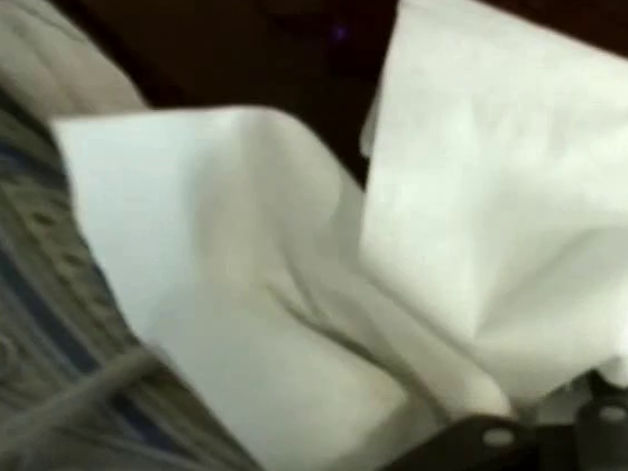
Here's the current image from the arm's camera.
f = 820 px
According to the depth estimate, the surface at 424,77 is one hundred forty-eight millimetres from the camera.
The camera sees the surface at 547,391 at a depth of one hundred thirty-nine millimetres.
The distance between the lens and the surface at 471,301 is one hundred forty-four millimetres.
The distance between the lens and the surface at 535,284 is one hundred forty-two millimetres.
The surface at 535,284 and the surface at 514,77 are thirty-seven millimetres apart.
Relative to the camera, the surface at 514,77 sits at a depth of one hundred forty-five millimetres.
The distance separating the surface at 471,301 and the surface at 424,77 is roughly forty-one millimetres.
